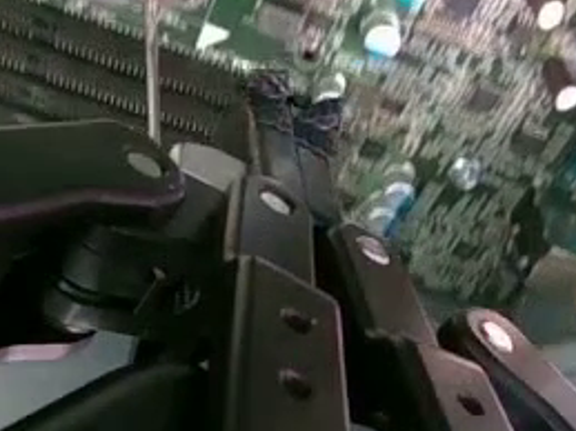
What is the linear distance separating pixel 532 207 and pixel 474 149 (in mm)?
21

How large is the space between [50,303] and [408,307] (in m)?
0.04

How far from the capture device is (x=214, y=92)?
0.22m

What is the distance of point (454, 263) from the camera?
250 millimetres

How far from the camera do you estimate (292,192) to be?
13.1 cm

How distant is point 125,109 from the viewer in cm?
22.1

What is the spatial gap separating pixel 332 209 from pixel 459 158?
101 mm

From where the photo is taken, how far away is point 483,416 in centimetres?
9.3

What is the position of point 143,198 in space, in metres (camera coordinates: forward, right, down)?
(0.105, -0.017, -0.002)

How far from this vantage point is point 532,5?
0.19 metres

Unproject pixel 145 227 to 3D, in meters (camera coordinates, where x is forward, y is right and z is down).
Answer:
(0.109, -0.018, 0.001)

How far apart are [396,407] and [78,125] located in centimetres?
5.1

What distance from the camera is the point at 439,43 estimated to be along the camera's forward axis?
0.21 metres

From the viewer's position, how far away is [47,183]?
0.317 ft

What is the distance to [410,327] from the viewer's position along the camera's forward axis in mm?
110

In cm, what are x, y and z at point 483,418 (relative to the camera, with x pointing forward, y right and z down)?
(9.3, 2.0, 2.1)
